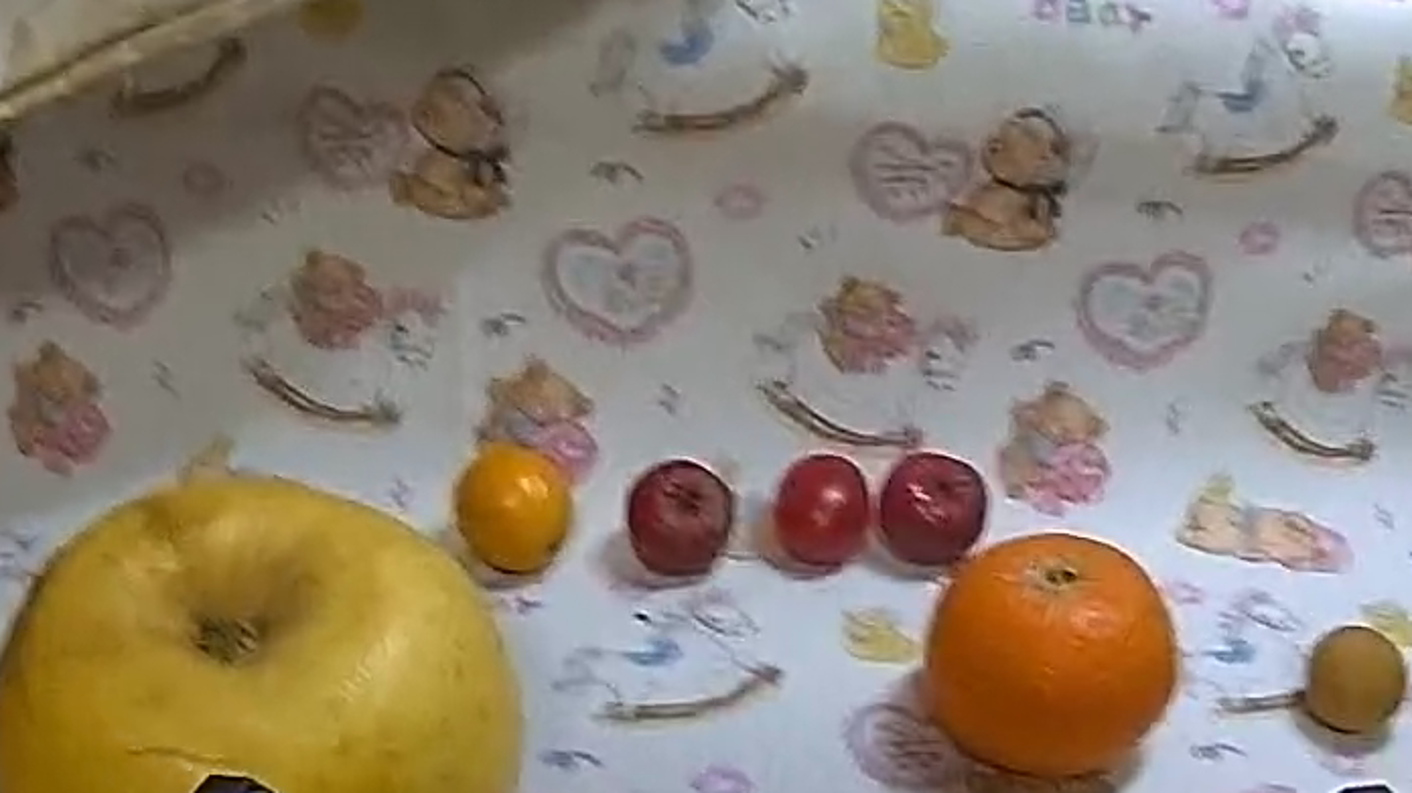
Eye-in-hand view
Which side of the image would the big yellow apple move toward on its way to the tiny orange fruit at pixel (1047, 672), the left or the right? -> Right.
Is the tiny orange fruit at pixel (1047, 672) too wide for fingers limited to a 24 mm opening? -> Yes.
